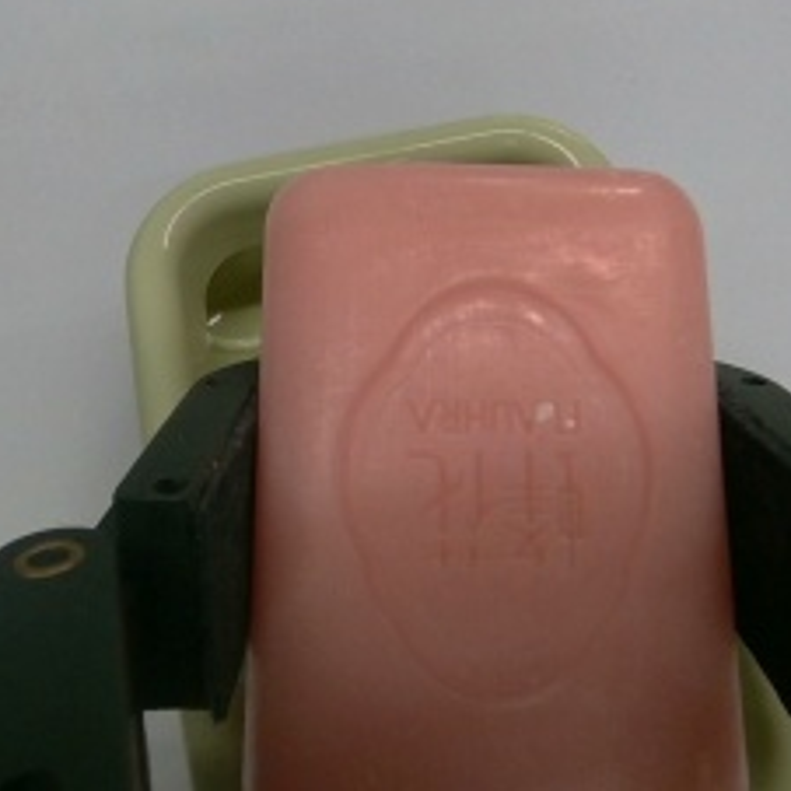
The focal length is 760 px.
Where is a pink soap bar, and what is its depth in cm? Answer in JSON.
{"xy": [495, 635], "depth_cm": 7.3}
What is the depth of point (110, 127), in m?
0.168
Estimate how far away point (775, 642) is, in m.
0.076
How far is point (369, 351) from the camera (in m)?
0.078
